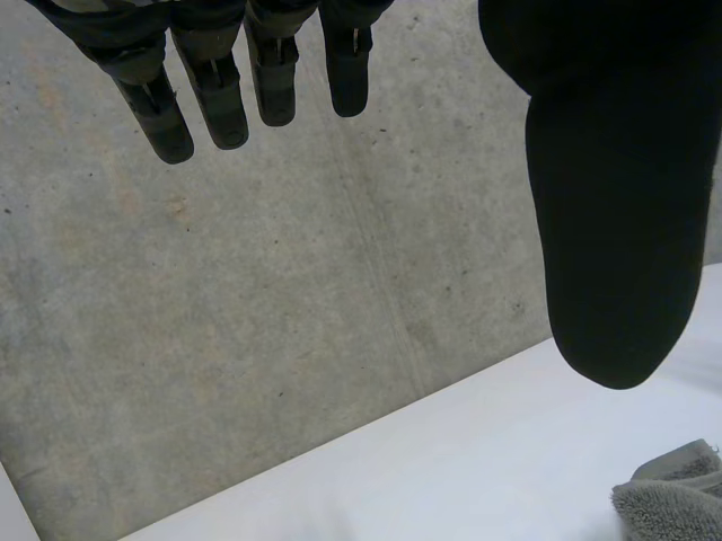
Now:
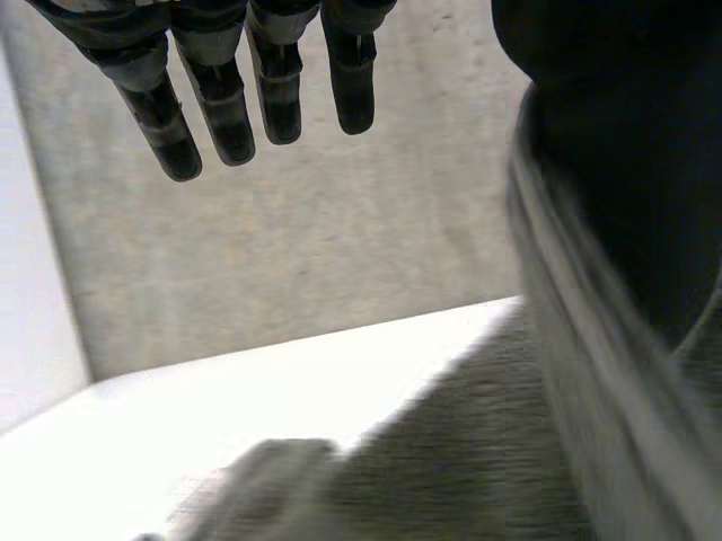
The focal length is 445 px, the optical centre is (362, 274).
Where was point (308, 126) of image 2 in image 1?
[265, 251]
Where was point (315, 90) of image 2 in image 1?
[266, 214]
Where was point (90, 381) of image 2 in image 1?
out of view
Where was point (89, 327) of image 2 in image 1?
[43, 510]
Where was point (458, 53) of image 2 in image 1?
[396, 164]
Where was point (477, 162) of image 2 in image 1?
[427, 260]
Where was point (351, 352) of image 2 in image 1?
[360, 479]
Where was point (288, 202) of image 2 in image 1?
[255, 328]
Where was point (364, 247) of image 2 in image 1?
[337, 357]
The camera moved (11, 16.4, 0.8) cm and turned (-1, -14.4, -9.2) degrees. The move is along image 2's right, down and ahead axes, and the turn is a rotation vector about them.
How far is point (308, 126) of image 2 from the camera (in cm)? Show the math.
In image 1: (265, 251)
Lens distortion: small
Without the rotation = (265, 251) rotated by (1, 14.4, 9.2) degrees = (383, 238)
Disparity in y = 238 − 126 = 112 px
Pixels from centre = 238 − 274 = -36 px
Depth = (focal length × move down − pixels from centre × move ahead) ÷ disparity = (445 × 16.4 − (-36) × 0.8) ÷ 112 = (7298 − (-28.8)) ÷ 112 = 7326.8 ÷ 112 = 65.4 cm
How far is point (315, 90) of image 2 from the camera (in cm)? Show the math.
In image 1: (266, 214)
Lens distortion: small
Without the rotation = (266, 214) rotated by (1, 14.4, 9.2) degrees = (390, 202)
Disparity in y = 202 − 90 = 112 px
Pixels from centre = 202 − 274 = -72 px
Depth = (focal length × move down − pixels from centre × move ahead) ÷ disparity = (445 × 16.4 − (-72) × 0.8) ÷ 112 = (7298 − (-57.6)) ÷ 112 = 7355.6 ÷ 112 = 65.7 cm
